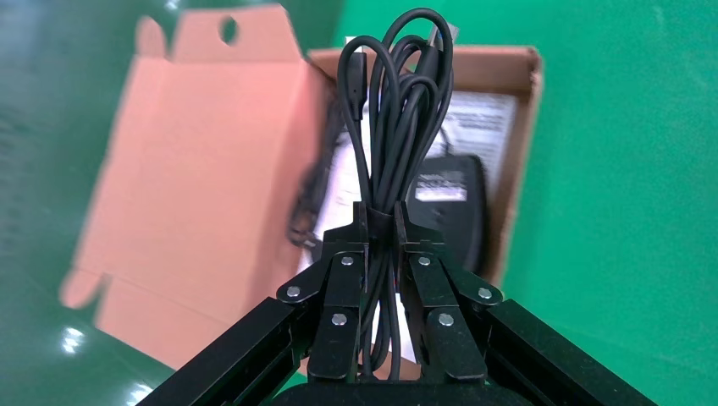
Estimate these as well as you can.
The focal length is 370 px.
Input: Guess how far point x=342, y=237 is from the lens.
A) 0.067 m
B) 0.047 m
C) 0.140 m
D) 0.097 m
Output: C) 0.140 m
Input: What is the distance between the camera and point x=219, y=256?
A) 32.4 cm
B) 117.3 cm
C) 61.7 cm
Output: A) 32.4 cm
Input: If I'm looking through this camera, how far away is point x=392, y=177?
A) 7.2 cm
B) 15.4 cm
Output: B) 15.4 cm
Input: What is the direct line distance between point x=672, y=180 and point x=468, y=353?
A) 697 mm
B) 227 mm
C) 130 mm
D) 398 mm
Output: B) 227 mm
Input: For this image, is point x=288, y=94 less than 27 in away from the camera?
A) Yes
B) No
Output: A) Yes
